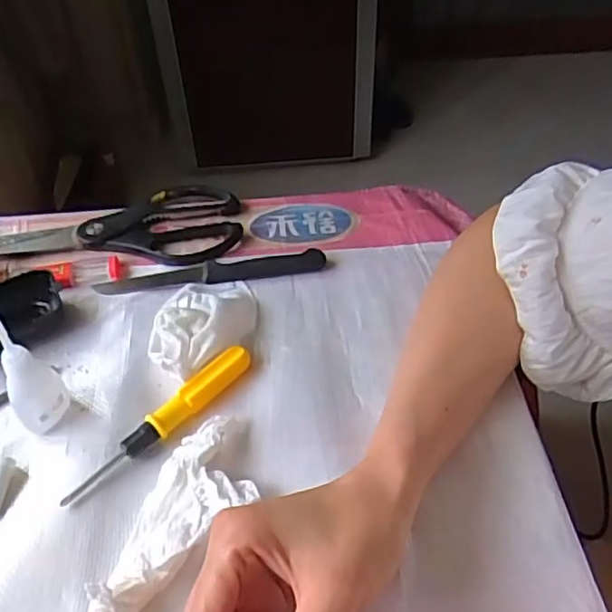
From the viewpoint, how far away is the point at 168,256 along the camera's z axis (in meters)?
0.518

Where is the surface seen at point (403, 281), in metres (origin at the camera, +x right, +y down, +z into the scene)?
(0.077, -0.020, 0.507)

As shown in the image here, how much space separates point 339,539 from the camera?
28.8cm

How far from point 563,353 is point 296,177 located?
1.676 meters

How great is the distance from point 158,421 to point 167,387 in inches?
1.48

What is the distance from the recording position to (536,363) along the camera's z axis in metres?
0.401

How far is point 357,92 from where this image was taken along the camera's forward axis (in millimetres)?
2623

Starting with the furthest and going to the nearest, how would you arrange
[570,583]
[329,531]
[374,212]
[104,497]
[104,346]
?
[374,212]
[104,346]
[104,497]
[570,583]
[329,531]

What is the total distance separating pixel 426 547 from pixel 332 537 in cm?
8.7

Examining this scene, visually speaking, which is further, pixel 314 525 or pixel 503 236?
pixel 503 236

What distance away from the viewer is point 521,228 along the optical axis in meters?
0.391

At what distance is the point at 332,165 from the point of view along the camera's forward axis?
80.43 inches

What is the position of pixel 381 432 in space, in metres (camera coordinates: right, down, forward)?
(0.041, 0.068, 0.346)

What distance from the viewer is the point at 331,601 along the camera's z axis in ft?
0.885

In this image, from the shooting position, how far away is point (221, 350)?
1.428 feet

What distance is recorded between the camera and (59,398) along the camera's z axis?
41.5 cm

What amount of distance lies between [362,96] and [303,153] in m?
0.367

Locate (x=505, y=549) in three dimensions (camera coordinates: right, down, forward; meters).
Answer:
(0.109, 0.132, 0.350)

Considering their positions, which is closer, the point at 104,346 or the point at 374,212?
the point at 104,346

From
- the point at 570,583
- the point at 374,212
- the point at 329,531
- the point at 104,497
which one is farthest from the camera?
the point at 374,212

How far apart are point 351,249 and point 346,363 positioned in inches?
4.89

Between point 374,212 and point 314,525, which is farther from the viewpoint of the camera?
point 374,212

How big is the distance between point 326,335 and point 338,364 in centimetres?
2.8
